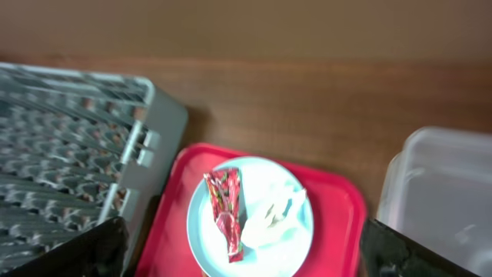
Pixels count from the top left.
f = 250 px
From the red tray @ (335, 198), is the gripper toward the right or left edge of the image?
left
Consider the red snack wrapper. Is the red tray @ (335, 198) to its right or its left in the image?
right
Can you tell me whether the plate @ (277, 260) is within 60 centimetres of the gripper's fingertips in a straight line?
yes
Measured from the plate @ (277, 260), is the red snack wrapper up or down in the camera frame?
up
